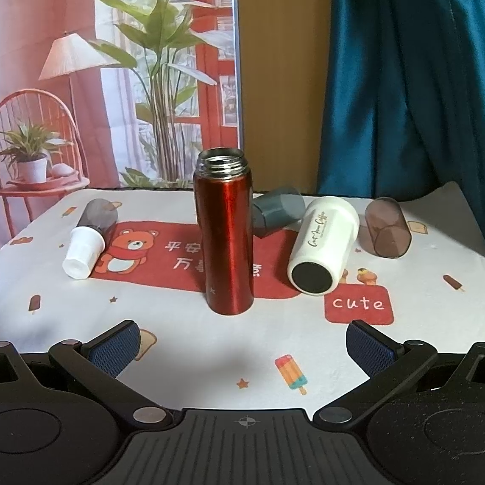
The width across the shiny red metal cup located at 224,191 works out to 5.5 centimetres.
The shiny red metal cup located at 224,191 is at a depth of 29.5 centimetres.
